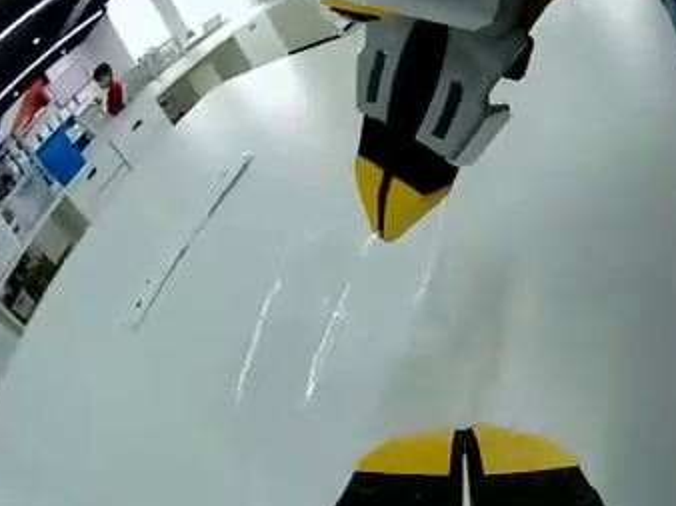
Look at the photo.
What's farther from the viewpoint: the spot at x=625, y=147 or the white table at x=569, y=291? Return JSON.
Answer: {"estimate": "spot at x=625, y=147"}
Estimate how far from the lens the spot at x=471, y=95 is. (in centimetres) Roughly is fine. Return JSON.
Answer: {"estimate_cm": 16}
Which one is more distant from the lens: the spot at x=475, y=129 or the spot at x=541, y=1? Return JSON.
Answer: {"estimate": "spot at x=475, y=129"}
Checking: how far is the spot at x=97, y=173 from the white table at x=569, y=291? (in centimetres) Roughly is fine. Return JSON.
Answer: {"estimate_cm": 237}
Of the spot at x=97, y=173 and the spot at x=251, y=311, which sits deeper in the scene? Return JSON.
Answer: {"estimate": "spot at x=97, y=173"}
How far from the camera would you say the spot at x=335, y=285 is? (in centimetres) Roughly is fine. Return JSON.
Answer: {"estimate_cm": 35}
